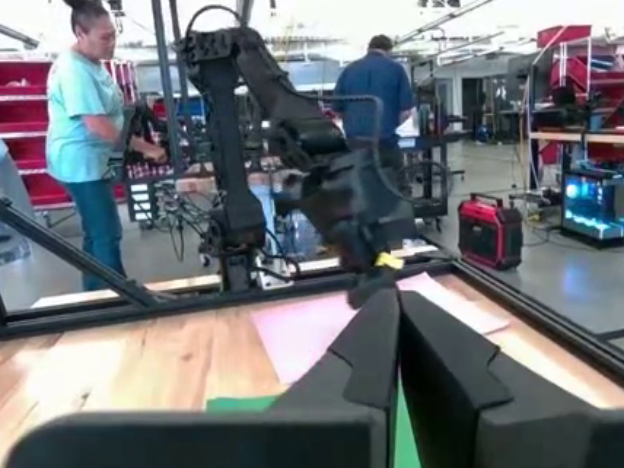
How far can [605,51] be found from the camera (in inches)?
148.24

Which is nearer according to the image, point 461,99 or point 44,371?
point 44,371

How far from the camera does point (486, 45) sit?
4.922 m

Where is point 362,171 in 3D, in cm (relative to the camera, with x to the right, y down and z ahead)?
(5.7, -7.0, 52.5)

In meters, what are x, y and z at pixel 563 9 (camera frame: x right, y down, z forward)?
(2.510, -2.243, 4.491)

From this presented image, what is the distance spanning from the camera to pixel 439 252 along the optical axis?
3.020 feet

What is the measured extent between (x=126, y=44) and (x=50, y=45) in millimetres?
775

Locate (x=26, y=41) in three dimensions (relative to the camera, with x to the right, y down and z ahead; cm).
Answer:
(-269.5, -183.2, 473.9)

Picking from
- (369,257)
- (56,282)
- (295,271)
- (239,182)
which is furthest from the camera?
(56,282)

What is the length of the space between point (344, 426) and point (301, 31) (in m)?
5.265

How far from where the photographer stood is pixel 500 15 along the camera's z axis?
4870 millimetres

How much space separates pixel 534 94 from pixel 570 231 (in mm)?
1177

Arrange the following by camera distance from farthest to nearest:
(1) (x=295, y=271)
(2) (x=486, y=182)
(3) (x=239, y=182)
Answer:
1. (2) (x=486, y=182)
2. (1) (x=295, y=271)
3. (3) (x=239, y=182)

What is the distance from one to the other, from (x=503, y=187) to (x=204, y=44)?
4497mm

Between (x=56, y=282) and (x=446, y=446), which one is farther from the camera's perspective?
(x=56, y=282)

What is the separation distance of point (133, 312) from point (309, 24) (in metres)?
4.685

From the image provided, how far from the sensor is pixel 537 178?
4310 millimetres

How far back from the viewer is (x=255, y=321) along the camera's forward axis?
718 millimetres

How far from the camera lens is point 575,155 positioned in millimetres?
3835

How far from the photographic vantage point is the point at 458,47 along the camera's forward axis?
16.381 ft

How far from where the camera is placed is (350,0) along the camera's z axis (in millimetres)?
4847

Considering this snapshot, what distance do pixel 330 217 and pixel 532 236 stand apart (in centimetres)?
382.2

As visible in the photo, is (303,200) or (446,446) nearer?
(446,446)
